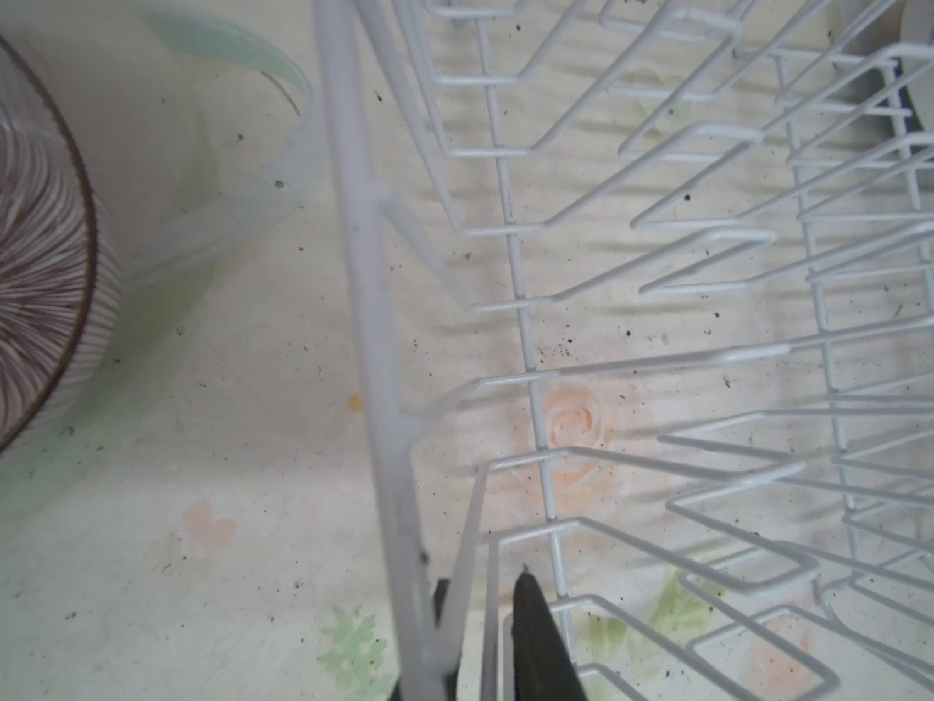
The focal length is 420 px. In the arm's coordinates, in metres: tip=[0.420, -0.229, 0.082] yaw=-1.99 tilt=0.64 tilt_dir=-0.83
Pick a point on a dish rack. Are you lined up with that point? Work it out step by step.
Dish rack: pixel (891, 524)
Going straight down, the gripper lands at: (432, 528)
Gap right in the picture ~ 0.253 m
Gap up in the picture ~ -0.015 m
Picture right, in the arm's axes = (cos(yaw), sin(yaw)) = (cos(-1.99), sin(-1.99)) = (-0.407, -0.913)
Picture up, in the arm's axes = (-sin(yaw), cos(yaw)) = (0.913, -0.407)
Move = gap right * picture right + gap up * picture up = 0.253 * (-0.407, -0.913) + (-0.015) * (0.913, -0.407) = (-0.117, -0.225) m
New position = tip + move = (0.420, -0.229) + (-0.117, -0.225) = (0.303, -0.454) m
Length of the move = sqrt((-0.117)**2 + (-0.225)**2) = 0.254 m
Lined up (within 0.02 m)? 0.254 >= 0.02, so no
